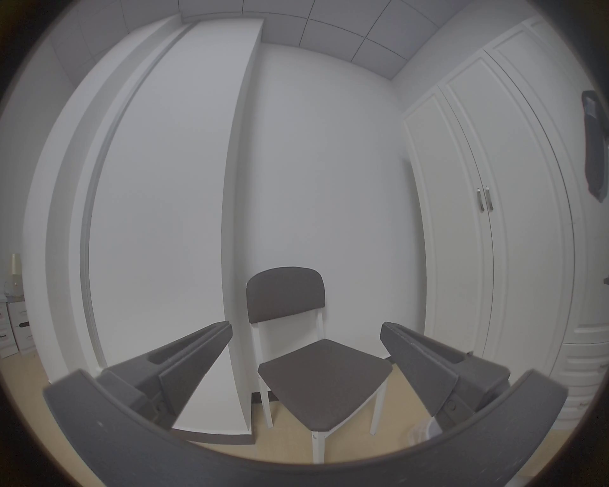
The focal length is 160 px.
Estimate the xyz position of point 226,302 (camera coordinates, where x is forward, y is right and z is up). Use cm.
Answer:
(53.6, -27.6, -20.7)

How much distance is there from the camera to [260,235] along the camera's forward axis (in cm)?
80.8

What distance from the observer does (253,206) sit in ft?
2.647

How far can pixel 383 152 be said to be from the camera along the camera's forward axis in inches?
43.11

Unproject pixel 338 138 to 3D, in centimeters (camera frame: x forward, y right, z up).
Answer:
(98.6, 22.9, 72.0)

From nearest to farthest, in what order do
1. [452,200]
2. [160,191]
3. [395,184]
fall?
[160,191] → [452,200] → [395,184]

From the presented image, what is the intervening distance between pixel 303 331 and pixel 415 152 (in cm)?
127.9

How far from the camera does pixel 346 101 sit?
1.054 m

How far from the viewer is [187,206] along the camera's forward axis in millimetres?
473

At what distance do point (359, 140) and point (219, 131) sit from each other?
0.950m

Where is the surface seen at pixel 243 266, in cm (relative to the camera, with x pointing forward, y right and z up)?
(77.4, -29.8, -10.5)

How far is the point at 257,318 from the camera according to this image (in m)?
0.571

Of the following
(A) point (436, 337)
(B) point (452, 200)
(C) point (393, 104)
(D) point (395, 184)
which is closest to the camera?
(B) point (452, 200)

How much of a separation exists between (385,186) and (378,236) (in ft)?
1.238

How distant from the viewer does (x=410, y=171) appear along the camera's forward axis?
3.831ft

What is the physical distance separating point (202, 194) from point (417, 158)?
3.860 ft

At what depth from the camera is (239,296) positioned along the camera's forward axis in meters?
0.751

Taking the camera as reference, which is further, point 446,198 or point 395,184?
point 395,184

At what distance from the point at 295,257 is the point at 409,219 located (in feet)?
2.985

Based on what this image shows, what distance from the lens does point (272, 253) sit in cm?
81.8

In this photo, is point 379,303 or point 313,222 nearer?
point 313,222

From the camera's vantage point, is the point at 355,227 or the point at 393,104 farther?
the point at 393,104

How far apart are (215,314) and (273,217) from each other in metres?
0.529
